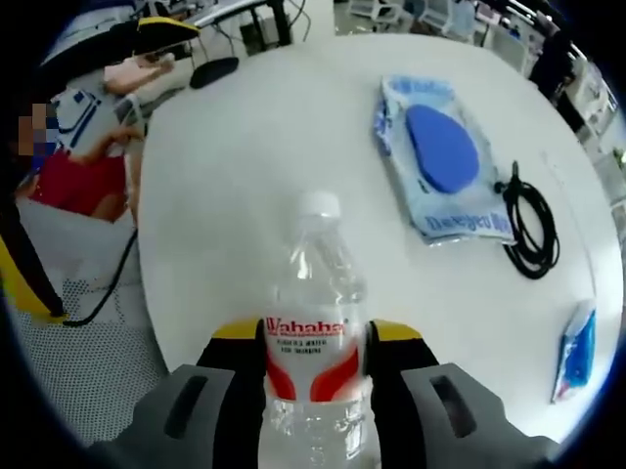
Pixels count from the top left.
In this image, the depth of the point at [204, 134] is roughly 8.1 inches.
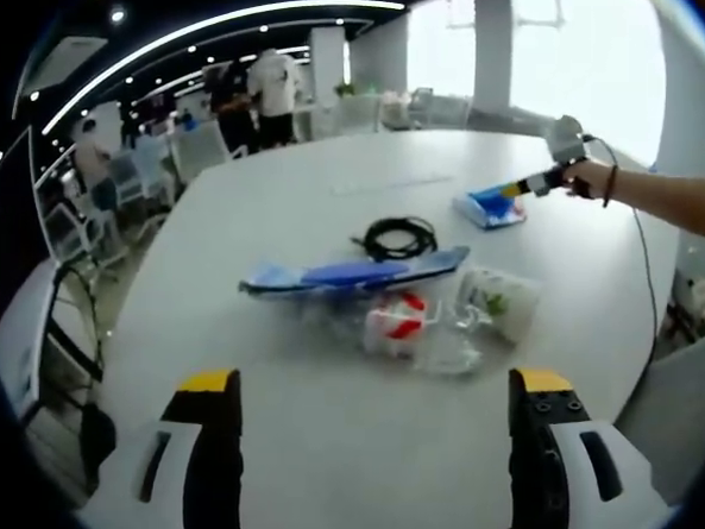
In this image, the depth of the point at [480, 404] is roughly 7.1 inches.
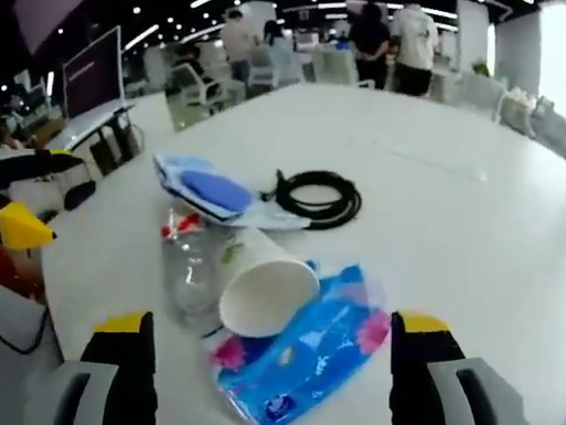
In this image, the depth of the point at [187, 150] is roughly 19.4 inches.
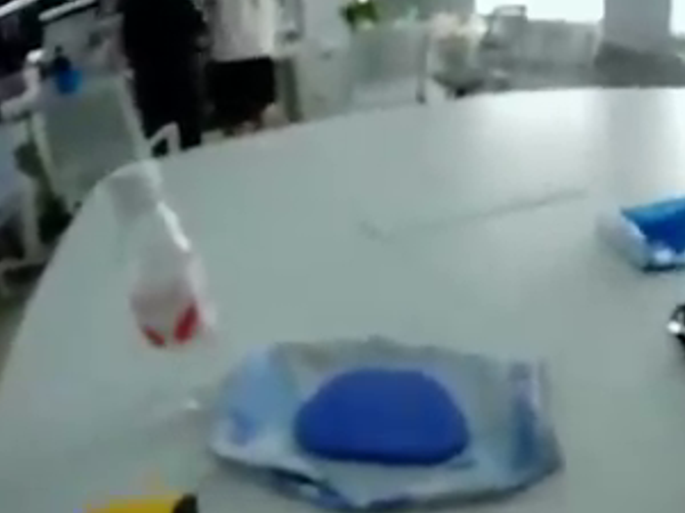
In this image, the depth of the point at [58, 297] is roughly 21.1 inches.
